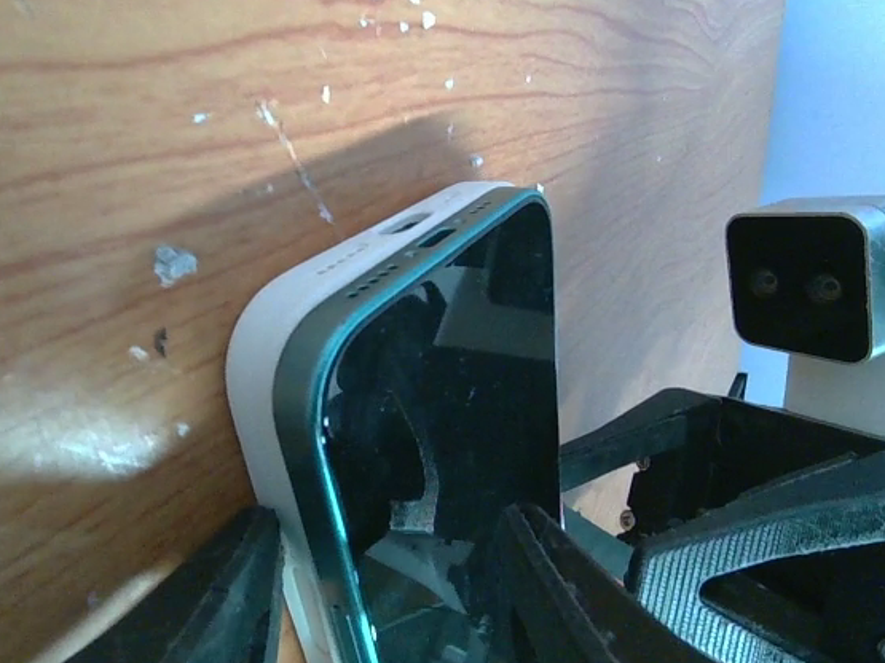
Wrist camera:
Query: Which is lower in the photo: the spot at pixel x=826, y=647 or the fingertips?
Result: the spot at pixel x=826, y=647
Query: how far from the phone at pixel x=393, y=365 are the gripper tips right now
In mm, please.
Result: 29 mm
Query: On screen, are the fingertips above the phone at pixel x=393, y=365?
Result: no
